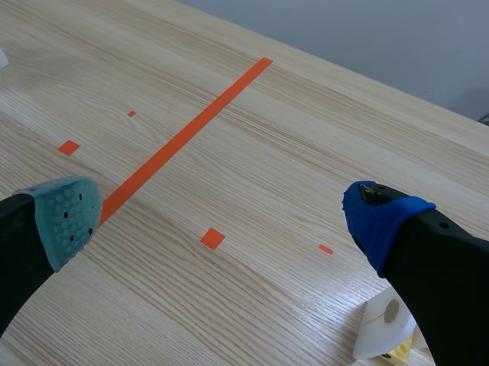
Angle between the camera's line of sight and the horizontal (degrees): 55
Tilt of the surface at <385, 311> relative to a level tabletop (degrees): 88
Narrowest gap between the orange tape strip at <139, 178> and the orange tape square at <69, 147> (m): 0.081
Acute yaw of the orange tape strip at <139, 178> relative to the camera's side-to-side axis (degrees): 58
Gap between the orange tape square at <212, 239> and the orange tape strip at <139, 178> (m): 0.095
